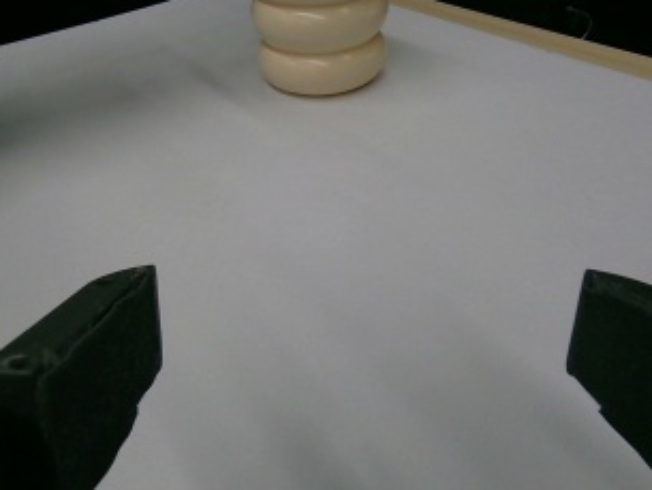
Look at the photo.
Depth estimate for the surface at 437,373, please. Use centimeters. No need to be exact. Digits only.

18

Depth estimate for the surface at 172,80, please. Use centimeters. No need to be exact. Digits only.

39

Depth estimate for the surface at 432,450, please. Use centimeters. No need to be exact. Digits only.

16

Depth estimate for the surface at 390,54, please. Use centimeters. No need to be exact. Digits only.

39

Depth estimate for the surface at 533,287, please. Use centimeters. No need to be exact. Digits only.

21

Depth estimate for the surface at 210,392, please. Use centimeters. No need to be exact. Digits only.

18

